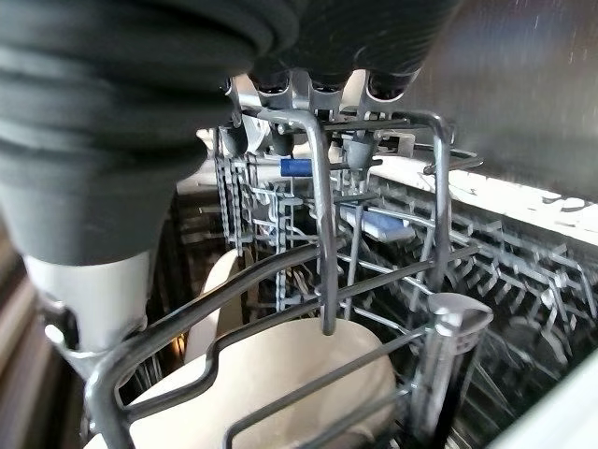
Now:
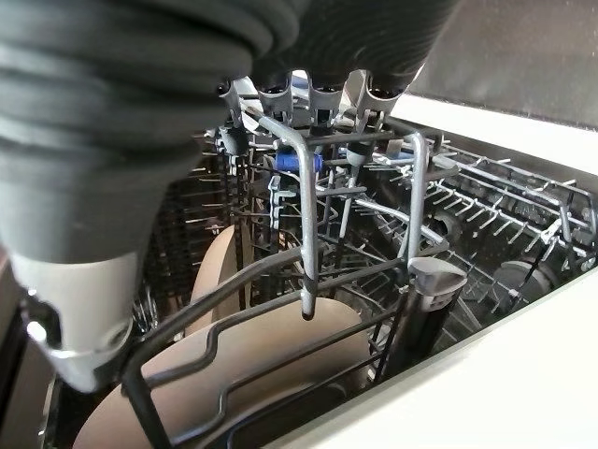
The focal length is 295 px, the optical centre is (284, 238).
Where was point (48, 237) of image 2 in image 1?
on the gripper
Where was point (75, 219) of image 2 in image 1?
on the gripper
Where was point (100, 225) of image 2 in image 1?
on the gripper
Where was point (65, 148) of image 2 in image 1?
on the gripper
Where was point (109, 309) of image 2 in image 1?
on the gripper
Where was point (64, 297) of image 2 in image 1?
on the gripper
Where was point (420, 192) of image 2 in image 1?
moved
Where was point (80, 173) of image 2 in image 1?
on the gripper
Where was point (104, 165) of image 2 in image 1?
on the gripper
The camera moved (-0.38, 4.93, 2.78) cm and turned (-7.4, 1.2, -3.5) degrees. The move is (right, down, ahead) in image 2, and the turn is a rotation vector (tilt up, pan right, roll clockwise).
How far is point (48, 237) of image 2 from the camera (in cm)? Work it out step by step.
In image 1: it moves with the camera, so can't triangulate
Depth ≈ 4.8 cm
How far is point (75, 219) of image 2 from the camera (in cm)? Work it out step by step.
In image 1: it moves with the camera, so can't triangulate
Depth ≈ 4.8 cm
